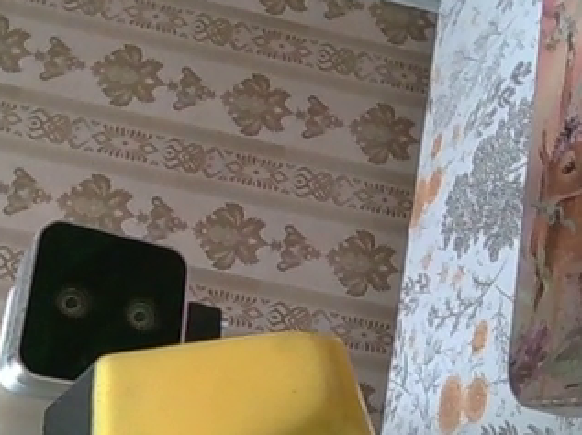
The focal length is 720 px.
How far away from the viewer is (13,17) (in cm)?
73.0

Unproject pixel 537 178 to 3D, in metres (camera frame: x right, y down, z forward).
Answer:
(0.076, -0.012, 0.222)

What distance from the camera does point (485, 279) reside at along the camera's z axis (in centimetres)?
45.9

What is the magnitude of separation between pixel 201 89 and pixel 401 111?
0.699ft

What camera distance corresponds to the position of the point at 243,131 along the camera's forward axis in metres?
0.74

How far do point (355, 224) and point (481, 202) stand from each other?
0.826ft

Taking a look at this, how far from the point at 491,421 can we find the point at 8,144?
1.723 feet

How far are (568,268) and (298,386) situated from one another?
4.82 inches

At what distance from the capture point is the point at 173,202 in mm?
714

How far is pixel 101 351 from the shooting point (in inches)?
6.95

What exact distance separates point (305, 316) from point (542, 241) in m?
0.51

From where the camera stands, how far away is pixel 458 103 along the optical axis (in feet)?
1.94

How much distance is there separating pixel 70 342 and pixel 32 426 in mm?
24

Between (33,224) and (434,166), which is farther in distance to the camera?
(33,224)

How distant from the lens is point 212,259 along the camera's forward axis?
2.318ft

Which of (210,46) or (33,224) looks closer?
(33,224)

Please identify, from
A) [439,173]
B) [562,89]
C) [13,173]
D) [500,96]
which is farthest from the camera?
[13,173]

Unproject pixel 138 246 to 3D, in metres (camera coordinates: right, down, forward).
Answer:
(-0.041, 0.008, 0.190)

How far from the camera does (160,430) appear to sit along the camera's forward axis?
0.10m

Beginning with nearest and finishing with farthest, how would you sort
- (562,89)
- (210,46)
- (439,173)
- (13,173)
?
(562,89) < (439,173) < (13,173) < (210,46)

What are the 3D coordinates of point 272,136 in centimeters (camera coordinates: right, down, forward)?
(-1.9, -8.3, 74.6)

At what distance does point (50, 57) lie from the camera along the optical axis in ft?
2.38

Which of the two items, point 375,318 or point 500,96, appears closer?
point 500,96
